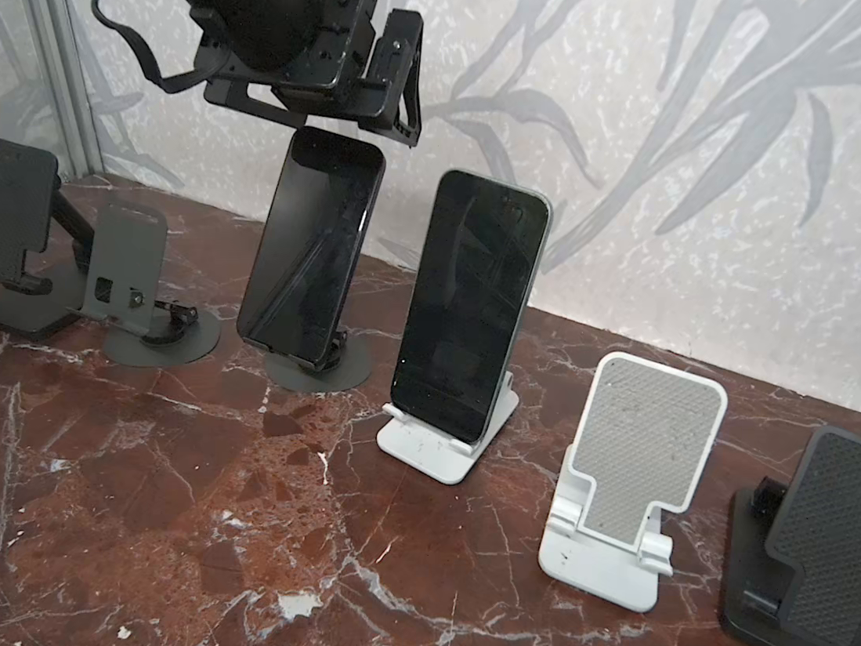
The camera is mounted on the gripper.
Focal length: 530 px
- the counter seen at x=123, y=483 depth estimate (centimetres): 31
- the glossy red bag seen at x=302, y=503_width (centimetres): no glossy red bag visible
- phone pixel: x=312, y=244
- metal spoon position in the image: no metal spoon in this image
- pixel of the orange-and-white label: not in this picture
